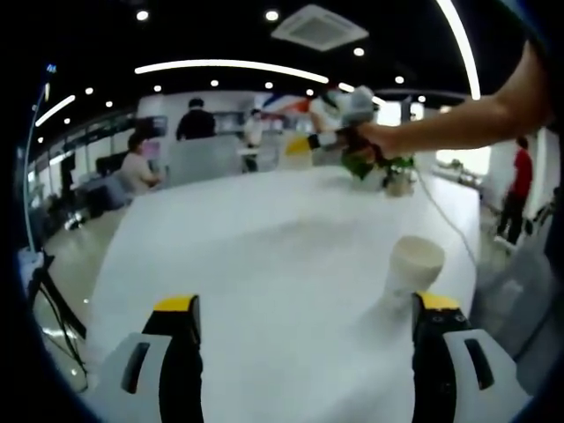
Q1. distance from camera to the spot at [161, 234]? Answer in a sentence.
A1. Seen from the camera, the spot at [161, 234] lies at a depth of 41.1 centimeters.

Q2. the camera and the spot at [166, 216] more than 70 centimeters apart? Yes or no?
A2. No.

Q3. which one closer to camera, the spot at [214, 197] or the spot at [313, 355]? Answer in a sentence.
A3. When the spot at [214, 197] and the spot at [313, 355] are compared by distance to the camera, the closer is the spot at [313, 355].

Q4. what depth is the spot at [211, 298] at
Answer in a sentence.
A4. The z-distance from the camera to the spot at [211, 298] is 25.1 centimeters.

